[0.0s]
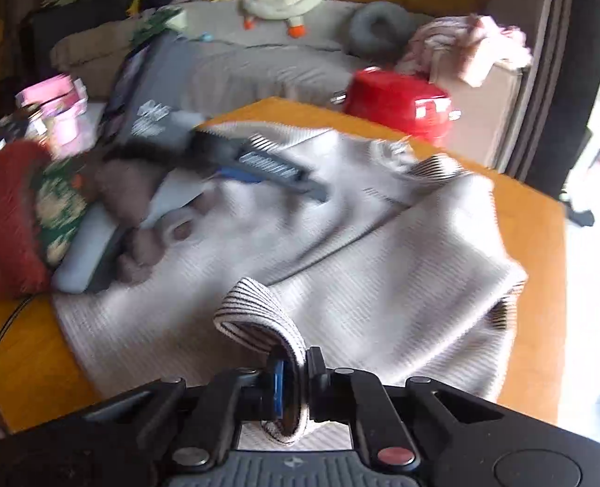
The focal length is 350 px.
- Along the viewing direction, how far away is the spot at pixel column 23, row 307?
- 228 millimetres.
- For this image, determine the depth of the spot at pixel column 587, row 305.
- 992 millimetres.
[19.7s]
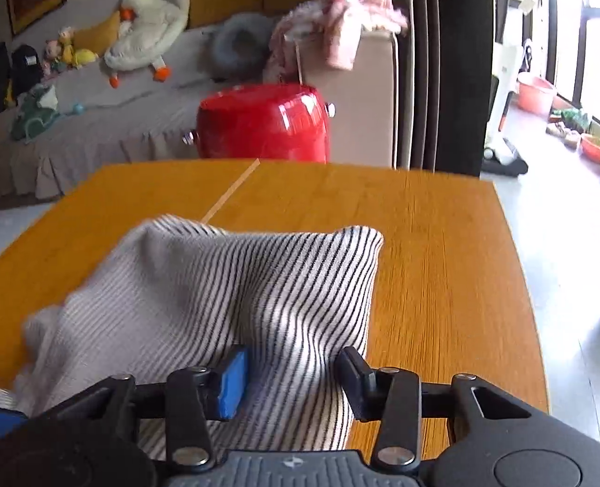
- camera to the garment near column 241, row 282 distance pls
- 157 millimetres.
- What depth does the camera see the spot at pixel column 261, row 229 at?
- 289 millimetres.
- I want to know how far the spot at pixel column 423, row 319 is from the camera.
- 198 millimetres.
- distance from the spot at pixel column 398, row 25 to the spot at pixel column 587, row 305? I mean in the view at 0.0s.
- 1391 millimetres.
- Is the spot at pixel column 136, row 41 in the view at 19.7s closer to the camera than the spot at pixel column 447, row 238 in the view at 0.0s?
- No.
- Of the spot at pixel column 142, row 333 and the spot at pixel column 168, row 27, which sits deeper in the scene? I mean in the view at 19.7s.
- The spot at pixel column 168, row 27.
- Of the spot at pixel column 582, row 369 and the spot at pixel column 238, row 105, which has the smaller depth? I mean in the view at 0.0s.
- The spot at pixel column 582, row 369.
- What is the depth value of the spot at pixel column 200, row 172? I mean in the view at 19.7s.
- 404 millimetres.
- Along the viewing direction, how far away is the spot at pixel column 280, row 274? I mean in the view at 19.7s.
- 146 millimetres.
